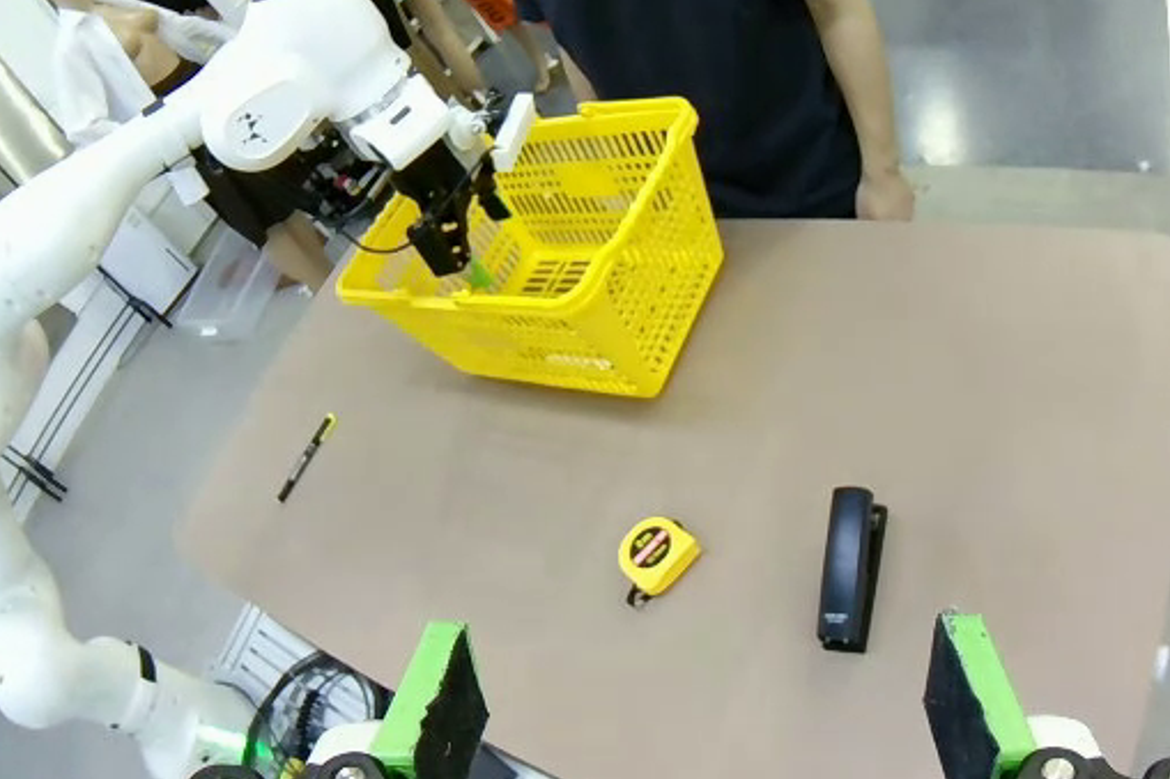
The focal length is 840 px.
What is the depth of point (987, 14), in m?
2.475
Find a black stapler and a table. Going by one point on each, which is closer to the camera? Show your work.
Black stapler: at (851, 566), depth ~ 57.5 cm
Table: at (991, 382), depth ~ 66.4 cm
Comparison: 57.5 < 66.4
Answer: black stapler
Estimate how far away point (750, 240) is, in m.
0.877
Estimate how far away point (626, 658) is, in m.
0.654
